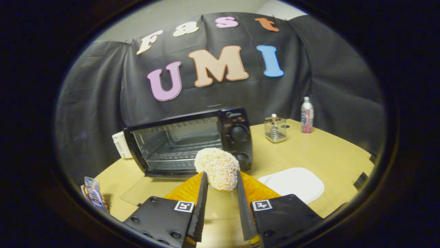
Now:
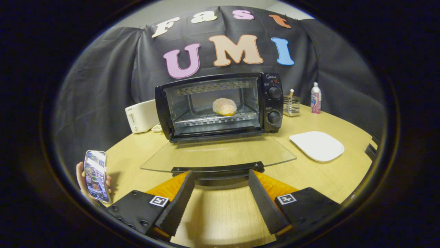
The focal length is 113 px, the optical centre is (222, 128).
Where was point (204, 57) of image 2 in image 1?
[186, 76]
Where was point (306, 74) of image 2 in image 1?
[297, 85]
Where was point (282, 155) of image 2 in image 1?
hidden
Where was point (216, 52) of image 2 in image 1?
[196, 71]
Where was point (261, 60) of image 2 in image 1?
[246, 75]
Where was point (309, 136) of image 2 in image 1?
[286, 175]
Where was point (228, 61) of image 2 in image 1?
[210, 80]
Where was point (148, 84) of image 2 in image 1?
[135, 107]
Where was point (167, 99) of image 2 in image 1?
[136, 140]
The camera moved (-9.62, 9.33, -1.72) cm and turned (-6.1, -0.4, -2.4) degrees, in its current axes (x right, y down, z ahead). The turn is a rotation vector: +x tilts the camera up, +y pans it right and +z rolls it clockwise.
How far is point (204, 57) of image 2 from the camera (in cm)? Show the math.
In image 1: (186, 76)
Lens distortion: too large to triangulate
Estimated depth: about 60.8 cm
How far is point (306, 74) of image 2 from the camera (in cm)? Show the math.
In image 1: (297, 85)
Lens distortion: too large to triangulate
Estimated depth: about 61.3 cm
